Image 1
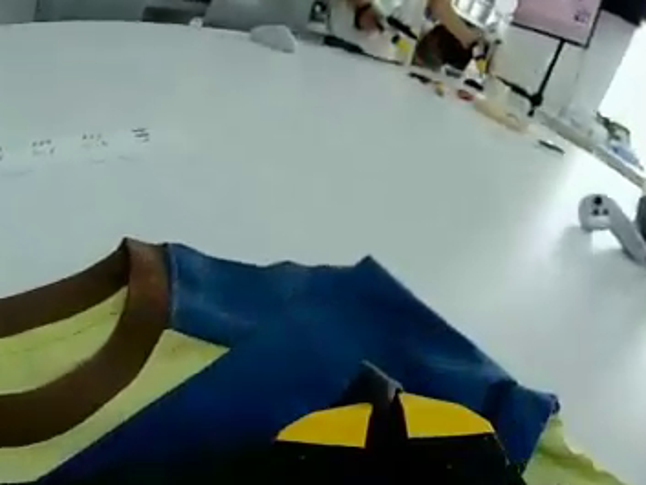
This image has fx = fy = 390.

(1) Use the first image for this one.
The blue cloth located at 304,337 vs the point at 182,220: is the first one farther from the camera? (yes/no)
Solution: No.
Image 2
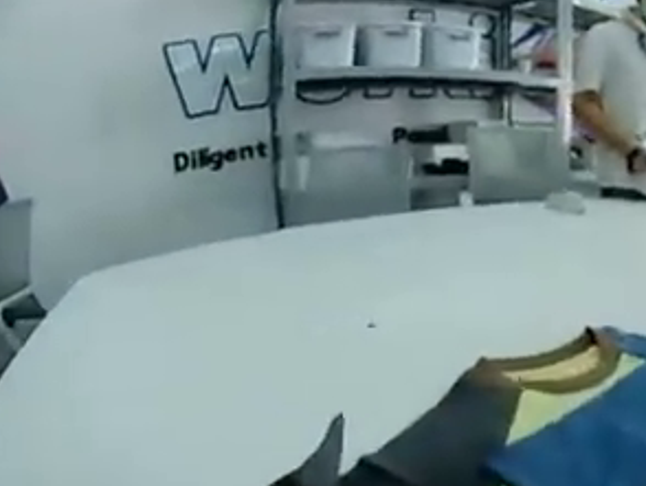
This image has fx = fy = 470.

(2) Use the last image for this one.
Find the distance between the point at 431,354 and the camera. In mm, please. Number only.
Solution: 395
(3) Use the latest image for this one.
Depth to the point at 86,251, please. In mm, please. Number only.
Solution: 2414
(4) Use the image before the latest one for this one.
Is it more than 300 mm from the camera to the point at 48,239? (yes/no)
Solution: No.
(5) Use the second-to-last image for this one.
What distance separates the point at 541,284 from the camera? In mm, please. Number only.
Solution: 278
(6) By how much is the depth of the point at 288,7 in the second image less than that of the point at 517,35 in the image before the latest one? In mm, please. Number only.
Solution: 1648
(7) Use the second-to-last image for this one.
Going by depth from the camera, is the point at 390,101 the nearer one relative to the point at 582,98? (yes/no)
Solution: Yes.
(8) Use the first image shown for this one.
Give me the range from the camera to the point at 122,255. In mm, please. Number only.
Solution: 161
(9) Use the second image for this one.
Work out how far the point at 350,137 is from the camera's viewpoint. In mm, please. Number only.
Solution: 2738
